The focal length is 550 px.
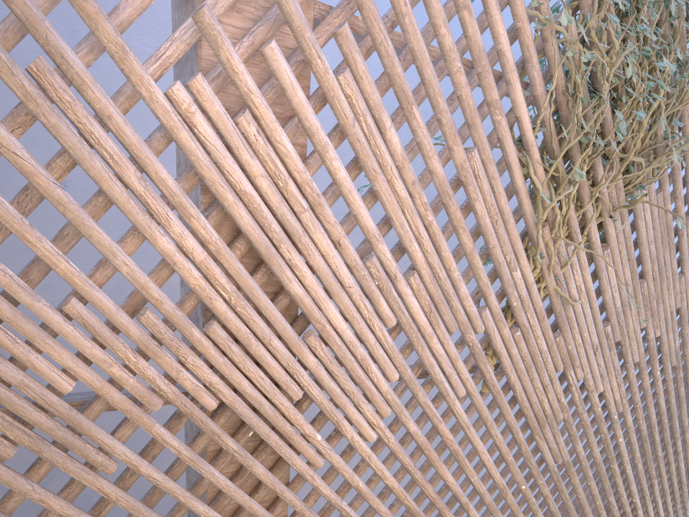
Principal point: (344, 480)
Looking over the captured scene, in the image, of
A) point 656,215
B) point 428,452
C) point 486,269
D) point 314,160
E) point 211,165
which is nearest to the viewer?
point 211,165

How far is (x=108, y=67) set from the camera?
2.10 m

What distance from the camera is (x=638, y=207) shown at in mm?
1896

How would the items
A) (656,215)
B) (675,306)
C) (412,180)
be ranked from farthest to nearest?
(675,306), (656,215), (412,180)

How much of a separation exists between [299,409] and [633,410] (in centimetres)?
190

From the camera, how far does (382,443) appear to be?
166cm

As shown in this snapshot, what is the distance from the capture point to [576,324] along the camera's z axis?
1.93 m

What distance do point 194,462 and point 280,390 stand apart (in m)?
0.29

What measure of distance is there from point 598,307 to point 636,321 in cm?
31

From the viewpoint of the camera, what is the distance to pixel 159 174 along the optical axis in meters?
0.98

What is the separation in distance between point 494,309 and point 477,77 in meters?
0.57

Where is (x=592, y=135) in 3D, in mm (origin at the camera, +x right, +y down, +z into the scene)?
(725, -1010, 1619)

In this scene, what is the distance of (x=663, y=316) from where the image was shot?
2.29 metres

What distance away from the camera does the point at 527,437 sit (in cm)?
217

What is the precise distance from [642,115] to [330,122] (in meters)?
1.57

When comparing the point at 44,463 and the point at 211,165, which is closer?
the point at 211,165

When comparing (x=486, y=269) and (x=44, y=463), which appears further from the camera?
(x=486, y=269)

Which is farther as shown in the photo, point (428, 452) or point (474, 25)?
point (428, 452)

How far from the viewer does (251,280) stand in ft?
3.80

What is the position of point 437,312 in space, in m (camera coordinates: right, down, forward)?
(0.25, -0.46, 1.52)

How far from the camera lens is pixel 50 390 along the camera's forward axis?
1061 mm

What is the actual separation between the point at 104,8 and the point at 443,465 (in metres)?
2.08

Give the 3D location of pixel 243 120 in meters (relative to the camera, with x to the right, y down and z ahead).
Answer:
(-0.19, -0.67, 1.03)
